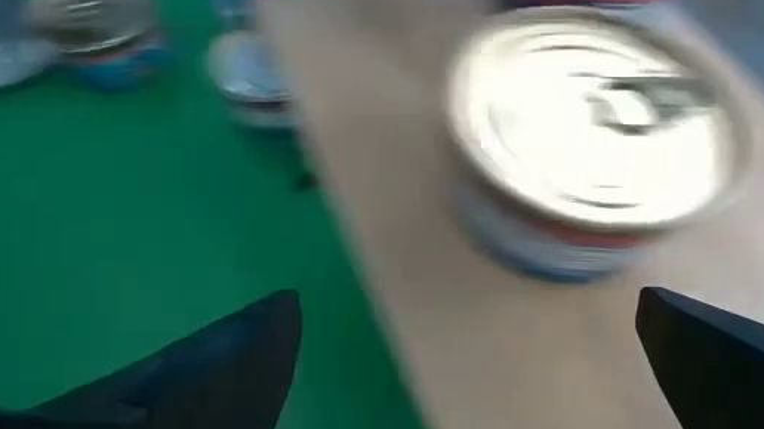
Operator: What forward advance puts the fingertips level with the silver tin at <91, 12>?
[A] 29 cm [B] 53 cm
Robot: A
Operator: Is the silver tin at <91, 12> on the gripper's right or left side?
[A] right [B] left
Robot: B
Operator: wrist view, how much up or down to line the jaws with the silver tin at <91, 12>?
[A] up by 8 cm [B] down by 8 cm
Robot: A
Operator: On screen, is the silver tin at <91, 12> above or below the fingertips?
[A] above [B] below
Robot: A
